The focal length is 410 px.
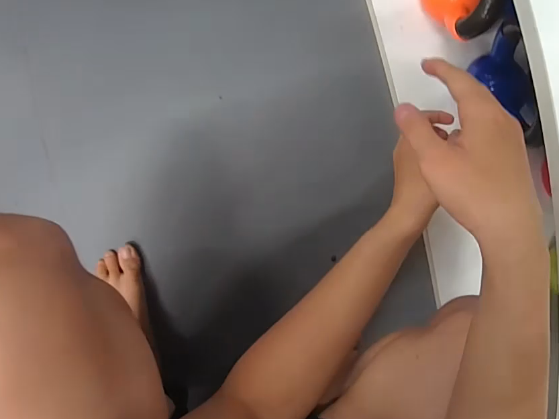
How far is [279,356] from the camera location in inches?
13.12

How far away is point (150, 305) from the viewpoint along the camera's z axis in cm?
56.4

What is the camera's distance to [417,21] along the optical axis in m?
0.505

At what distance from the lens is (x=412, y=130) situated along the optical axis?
0.245 m

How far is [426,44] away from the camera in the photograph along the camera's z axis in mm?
510

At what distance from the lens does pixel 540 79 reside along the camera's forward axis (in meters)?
0.227

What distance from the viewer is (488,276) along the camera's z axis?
0.204 meters

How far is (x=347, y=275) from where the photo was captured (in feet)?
1.159

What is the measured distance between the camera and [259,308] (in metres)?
0.552
